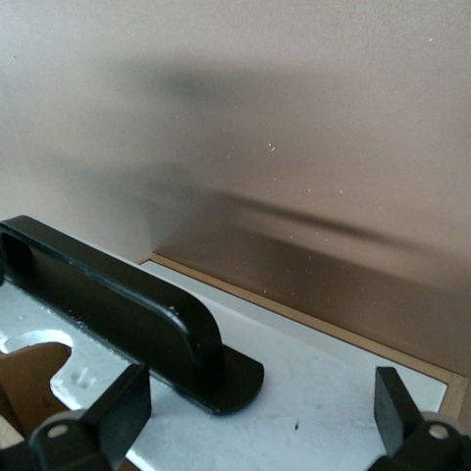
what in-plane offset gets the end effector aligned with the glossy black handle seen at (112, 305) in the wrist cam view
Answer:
Before approaching the glossy black handle seen at (112, 305), the arm must first move 7.9 centimetres left and 2.2 centimetres up.
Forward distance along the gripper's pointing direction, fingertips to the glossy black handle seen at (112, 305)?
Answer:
The gripper's remaining advance to be level with the glossy black handle seen at (112, 305) is 2.9 centimetres.
